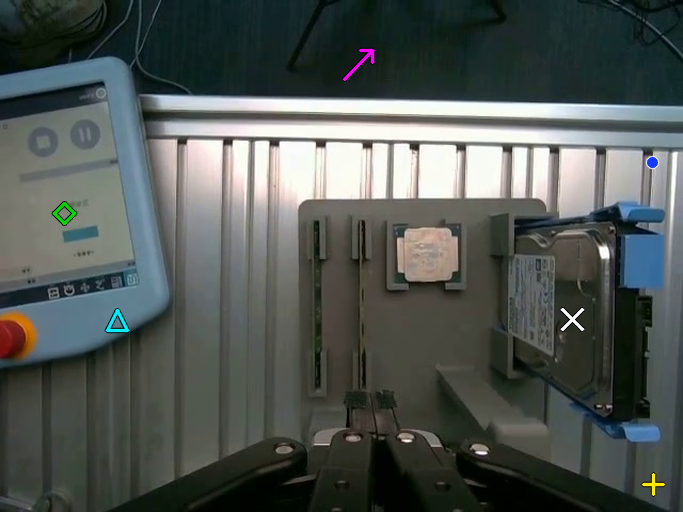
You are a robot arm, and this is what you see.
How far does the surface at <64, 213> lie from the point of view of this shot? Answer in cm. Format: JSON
{"value_cm": 33.2}
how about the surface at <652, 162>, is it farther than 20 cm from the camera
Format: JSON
{"value": true}
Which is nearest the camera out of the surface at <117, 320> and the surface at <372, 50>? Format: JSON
{"value": "surface at <117, 320>"}
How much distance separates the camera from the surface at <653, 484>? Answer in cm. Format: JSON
{"value_cm": 36.2}
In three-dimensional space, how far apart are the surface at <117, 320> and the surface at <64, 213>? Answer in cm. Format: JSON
{"value_cm": 9.6}
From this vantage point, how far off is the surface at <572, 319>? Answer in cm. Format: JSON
{"value_cm": 23.5}
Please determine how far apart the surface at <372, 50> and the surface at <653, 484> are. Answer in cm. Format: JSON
{"value_cm": 112.1}
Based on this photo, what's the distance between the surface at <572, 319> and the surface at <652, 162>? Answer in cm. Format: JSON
{"value_cm": 21.6}
